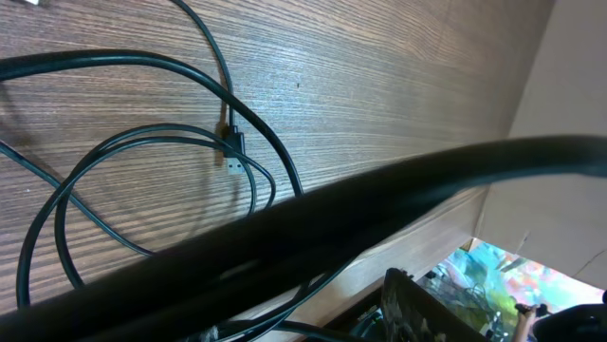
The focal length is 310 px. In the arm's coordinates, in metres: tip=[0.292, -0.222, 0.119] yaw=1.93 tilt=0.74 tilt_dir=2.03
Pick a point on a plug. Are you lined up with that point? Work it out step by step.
Plug: pixel (232, 136)
Going straight down, the gripper lands at: (154, 164)
Error right in the image ≈ 0.052 m
Error up in the image ≈ 0.009 m
Image right, in the arm's axes = (cos(yaw), sin(yaw)) = (cos(1.93), sin(1.93)) = (-0.352, 0.936)
Image up, in the arm's axes = (-sin(yaw), cos(yaw)) = (-0.936, -0.352)
Move = error right × image right + error up × image up = 0.052 × (-0.352, 0.936) + 0.009 × (-0.936, -0.352) = (-0.027, 0.046) m
Target = tip + move = (0.292, -0.222) + (-0.027, 0.046) = (0.265, -0.176) m
Distance to move = √((-0.027)² + 0.046²) = 0.053 m
Lined up (within 0.02 m)? 0.053 ≥ 0.02, so no
